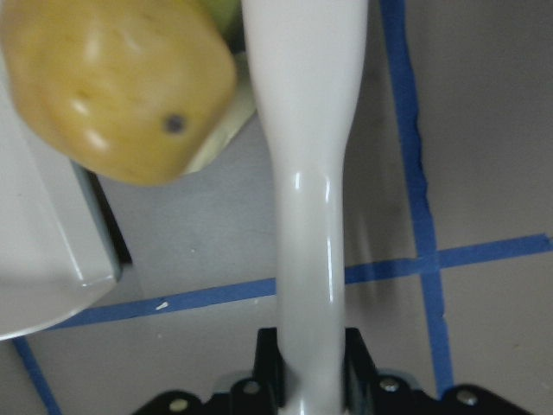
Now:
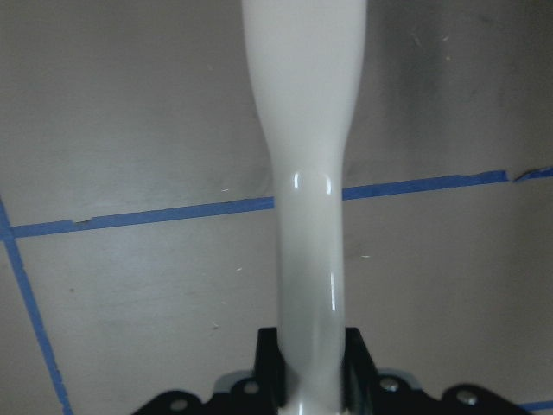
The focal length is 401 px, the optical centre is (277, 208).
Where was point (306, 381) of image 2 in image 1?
moved
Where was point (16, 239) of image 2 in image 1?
[441, 270]
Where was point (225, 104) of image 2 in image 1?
out of view
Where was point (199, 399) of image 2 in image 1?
on the gripper
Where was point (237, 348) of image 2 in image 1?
out of view
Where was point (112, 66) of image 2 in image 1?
out of view
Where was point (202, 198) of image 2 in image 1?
out of view
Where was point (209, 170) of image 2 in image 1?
out of view
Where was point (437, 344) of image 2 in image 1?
out of view
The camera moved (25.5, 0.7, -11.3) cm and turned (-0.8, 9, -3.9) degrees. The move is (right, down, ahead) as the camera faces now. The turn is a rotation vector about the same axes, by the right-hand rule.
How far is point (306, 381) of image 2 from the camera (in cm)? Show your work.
In image 1: it moved, so can't triangulate
Estimated depth ~ 13.2 cm
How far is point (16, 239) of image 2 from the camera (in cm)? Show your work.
In image 1: (441, 270)
Lens distortion: small
With the camera's turn undone = (441, 270) rotated by (0.8, -9, 3.9) degrees = (367, 270)
Parallax in x = 367 - 16 = 351 px
Pixels from centre = 367 - 277 = 90 px
Depth = (focal length * move right - pixels from centre * move ahead) / parallax = (401 * 25.5 - 90 * (-11.3)) / 351 = (10225.5 - (-1017)) / 351 = 11242.5 / 351 = 32.0 cm
